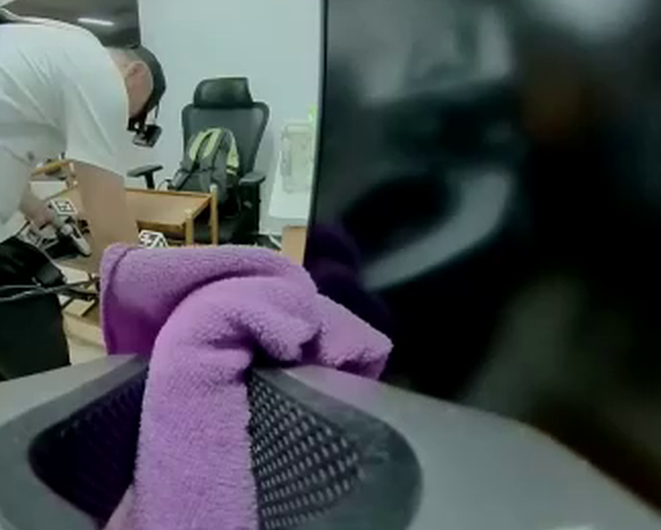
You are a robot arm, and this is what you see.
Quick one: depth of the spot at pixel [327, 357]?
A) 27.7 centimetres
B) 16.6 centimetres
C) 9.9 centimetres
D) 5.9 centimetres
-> C) 9.9 centimetres
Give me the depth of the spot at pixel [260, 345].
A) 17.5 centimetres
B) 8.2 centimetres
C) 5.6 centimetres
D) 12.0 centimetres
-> B) 8.2 centimetres
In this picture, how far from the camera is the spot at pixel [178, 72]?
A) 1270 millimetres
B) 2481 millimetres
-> A) 1270 millimetres
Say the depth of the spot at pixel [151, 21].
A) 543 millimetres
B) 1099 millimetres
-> B) 1099 millimetres
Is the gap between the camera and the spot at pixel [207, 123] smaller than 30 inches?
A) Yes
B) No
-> B) No
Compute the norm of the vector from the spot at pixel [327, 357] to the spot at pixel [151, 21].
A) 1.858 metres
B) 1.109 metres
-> A) 1.858 metres
